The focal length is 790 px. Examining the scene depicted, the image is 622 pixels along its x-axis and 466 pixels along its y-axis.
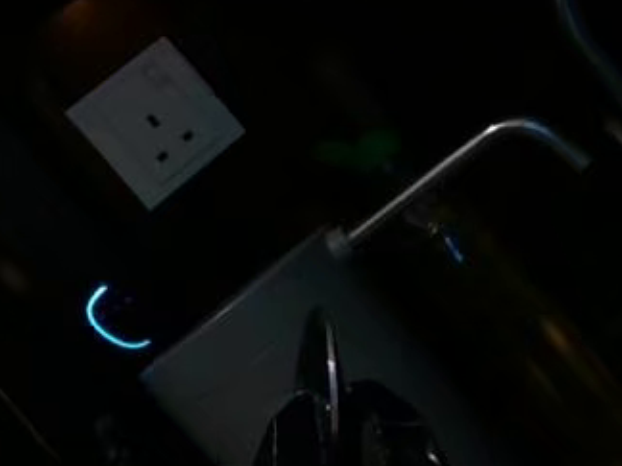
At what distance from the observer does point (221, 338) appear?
1.208 feet

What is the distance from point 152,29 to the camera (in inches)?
20.74

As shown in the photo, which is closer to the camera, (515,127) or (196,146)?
(515,127)

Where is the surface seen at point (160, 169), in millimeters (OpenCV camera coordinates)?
(-98, -41, 512)

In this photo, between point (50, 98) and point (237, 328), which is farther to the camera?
point (50, 98)

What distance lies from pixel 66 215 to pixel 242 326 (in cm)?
18.4

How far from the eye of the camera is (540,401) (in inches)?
18.77

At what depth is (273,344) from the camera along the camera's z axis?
37.0cm

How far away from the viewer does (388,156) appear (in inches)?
19.12

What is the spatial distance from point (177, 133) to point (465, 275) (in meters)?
0.21

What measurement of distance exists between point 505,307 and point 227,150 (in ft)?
0.67

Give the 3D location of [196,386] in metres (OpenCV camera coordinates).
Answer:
(-0.055, 0.074, 0.371)

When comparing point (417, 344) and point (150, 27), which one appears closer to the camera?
point (417, 344)

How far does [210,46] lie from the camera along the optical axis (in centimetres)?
53.5

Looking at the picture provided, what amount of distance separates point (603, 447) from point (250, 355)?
24.8 centimetres

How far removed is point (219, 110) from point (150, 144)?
0.05m

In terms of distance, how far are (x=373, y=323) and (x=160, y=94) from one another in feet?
0.74

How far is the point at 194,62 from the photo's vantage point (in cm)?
53.1

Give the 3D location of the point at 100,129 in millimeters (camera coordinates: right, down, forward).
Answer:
(-135, -66, 508)

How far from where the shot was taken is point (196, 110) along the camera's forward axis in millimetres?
525

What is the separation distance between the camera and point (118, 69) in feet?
1.70
